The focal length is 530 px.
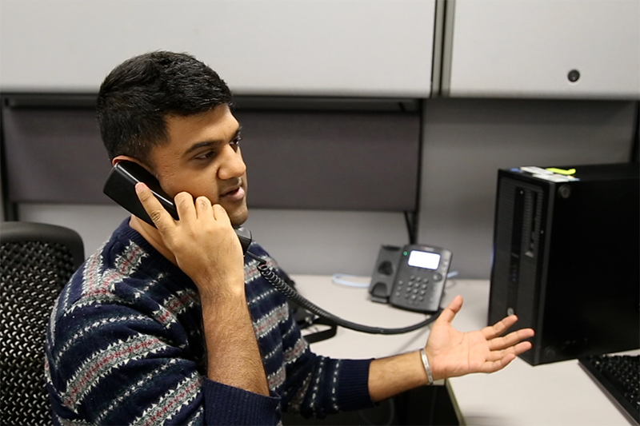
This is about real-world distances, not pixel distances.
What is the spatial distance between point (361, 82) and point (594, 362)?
0.72 meters

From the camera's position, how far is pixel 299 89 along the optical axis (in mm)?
1146

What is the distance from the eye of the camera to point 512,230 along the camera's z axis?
1.09 metres

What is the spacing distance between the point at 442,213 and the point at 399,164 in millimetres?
205

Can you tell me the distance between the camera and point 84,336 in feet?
2.27

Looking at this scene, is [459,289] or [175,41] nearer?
[175,41]

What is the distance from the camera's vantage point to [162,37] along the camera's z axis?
1.12 meters

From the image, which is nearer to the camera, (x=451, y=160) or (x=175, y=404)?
(x=175, y=404)

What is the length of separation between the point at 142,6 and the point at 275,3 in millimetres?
278

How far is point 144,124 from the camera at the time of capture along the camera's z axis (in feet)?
2.54

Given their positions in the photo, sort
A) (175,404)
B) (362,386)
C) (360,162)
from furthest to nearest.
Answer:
(360,162), (362,386), (175,404)

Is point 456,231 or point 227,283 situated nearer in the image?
point 227,283

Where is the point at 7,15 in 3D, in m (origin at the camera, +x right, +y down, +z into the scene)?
(-0.66, -0.42, 1.13)

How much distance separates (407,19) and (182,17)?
469 mm

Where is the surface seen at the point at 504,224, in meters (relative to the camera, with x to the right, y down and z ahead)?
(0.39, 0.03, 1.12)

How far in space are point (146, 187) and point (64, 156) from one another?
2.71 ft

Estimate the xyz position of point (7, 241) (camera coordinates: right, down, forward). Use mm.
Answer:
(-535, 49, 915)

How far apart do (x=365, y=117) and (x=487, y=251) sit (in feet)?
1.72

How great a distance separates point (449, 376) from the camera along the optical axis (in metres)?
0.96

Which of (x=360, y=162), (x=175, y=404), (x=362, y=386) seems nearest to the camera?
(x=175, y=404)

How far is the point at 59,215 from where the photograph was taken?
1.56 meters

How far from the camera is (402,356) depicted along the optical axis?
1010mm

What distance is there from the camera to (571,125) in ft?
4.68
